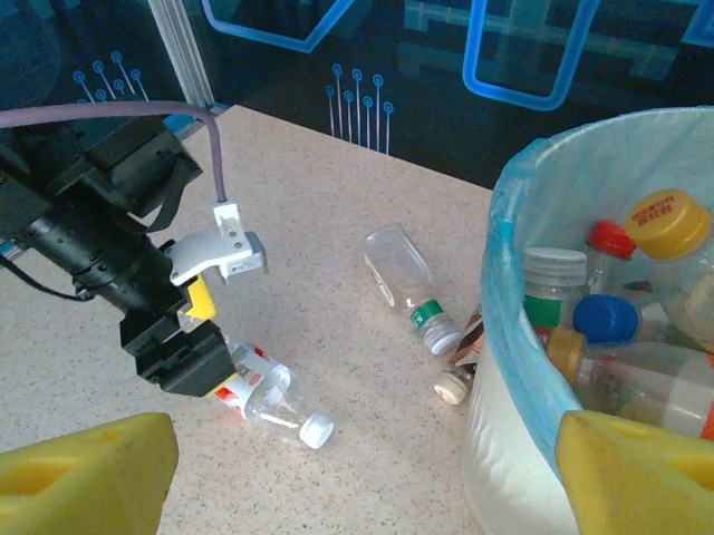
> Subtracting the camera distance of the yellow cap located at (667, 223) from that of the red cap located at (608, 239), is the result positive or negative?
positive
> If the red cap located at (608, 239) and the yellow cap located at (667, 223) swapped places, would the red cap located at (608, 239) end up farther from the camera than it is now?
no
> Which way, left or right, should the view swing so the shot moves off the white cap located at (318, 426) and onto the yellow cap located at (667, 223)?
right
> If this image were displayed normally, would the part of the bin located at (573, 178) show up on the right or left half?
right
> Suppose a robot labels objects in order along a horizontal pass, and the white cap located at (318, 426) gets a later label than the red cap located at (608, 239). Did it start at the right or left?
right
